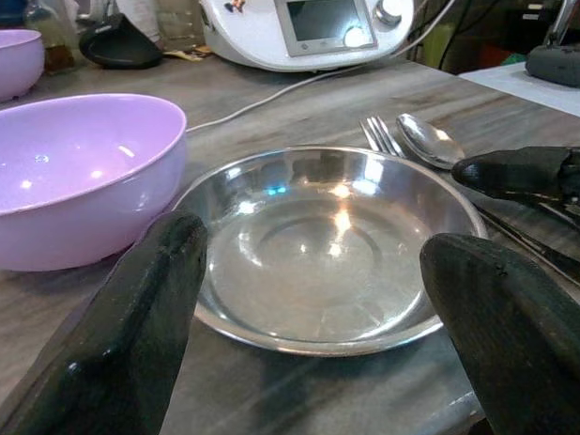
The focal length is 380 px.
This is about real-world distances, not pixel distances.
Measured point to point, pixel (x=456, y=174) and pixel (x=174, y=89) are 341 millimetres apart.
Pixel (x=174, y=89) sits 444 millimetres from the camera.
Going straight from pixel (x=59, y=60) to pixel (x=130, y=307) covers 562 millimetres.
